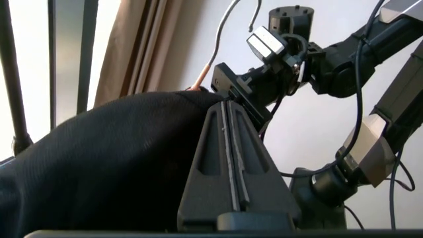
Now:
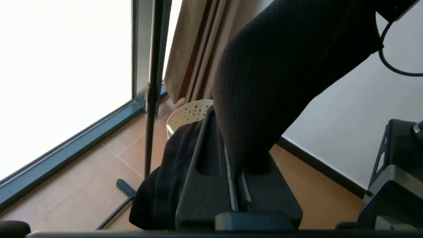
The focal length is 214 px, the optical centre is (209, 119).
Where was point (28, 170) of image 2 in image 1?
out of view
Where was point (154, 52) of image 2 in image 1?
[13, 100]
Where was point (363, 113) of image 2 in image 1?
[288, 152]
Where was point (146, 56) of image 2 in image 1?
[66, 89]
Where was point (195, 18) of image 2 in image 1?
[123, 55]
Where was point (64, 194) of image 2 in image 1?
out of view
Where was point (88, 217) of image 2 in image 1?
out of view
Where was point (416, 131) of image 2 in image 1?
[313, 182]
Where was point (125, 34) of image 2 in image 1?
[41, 64]
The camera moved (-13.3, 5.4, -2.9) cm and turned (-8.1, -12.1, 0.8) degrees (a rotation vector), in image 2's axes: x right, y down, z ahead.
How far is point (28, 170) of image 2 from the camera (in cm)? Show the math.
Same point in image 1: out of view, so can't triangulate
Depth by eye ≈ 103.0 cm
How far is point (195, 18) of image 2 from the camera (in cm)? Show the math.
Same point in image 1: (123, 55)
Lens distortion: small
With the camera's turn undone = (123, 55) rotated by (8.1, 12.1, -0.8) degrees = (168, 26)
Shift in x = 168 − 195 = -27 px
Pixels from centre = 168 − 209 = -41 px
Depth = (focal length × move right − pixels from centre × move ahead) / shift = (214 × (-13.3) − (-41) × (-2.9)) / (-27) = (-2846.2 − 118.9) / (-27) = -2965.1 / (-27) = 109.8 cm
